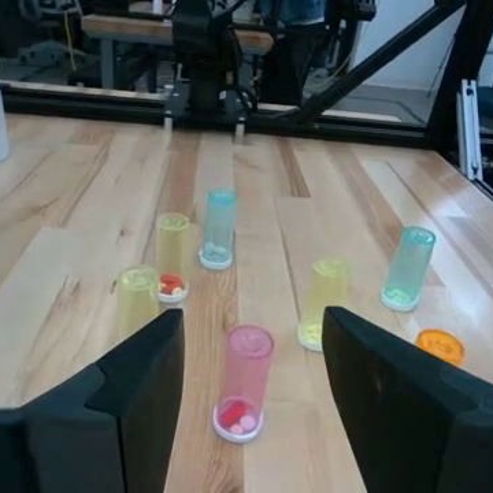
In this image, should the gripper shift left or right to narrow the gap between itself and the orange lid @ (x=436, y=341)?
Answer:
right
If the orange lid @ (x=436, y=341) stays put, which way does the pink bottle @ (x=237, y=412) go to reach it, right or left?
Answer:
right
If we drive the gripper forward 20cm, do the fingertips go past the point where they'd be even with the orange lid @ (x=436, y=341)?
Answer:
yep
